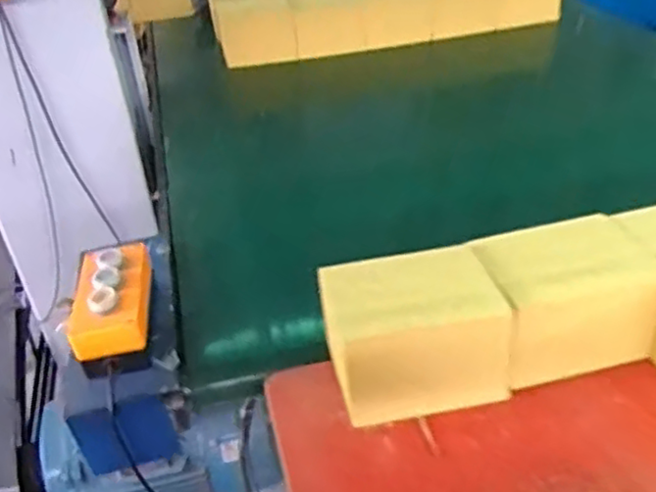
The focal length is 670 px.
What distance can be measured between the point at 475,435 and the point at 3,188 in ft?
3.43

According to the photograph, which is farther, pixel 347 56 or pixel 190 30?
pixel 190 30

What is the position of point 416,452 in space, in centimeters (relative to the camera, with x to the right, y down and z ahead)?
(8.3, 19.5, 63.5)

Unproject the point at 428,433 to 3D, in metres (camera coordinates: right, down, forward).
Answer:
(0.097, 0.181, 0.649)

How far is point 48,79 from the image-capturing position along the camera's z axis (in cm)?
122.4

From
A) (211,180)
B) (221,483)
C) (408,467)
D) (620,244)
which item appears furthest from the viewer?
(221,483)

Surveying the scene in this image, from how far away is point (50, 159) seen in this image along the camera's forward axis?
4.078ft

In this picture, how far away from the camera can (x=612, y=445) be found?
0.63 m

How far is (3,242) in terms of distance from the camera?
1.39 m

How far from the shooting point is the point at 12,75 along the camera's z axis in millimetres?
1161

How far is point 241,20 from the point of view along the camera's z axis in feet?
5.07

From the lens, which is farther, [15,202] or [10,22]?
[15,202]

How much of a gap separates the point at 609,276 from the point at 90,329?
0.51 metres

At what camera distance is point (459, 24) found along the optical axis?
1.54 meters

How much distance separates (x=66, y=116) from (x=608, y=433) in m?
1.07

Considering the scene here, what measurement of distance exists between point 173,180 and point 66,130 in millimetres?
357

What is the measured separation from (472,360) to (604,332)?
0.14 metres

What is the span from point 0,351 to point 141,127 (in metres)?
0.59

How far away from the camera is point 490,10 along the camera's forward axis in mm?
1557

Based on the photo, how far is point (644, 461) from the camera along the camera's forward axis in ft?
2.00

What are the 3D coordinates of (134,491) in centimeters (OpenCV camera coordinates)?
(-36.1, 45.9, 124.9)

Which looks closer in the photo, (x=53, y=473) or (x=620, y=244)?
(x=620, y=244)

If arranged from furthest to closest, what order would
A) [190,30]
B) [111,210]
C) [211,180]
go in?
[190,30] → [111,210] → [211,180]
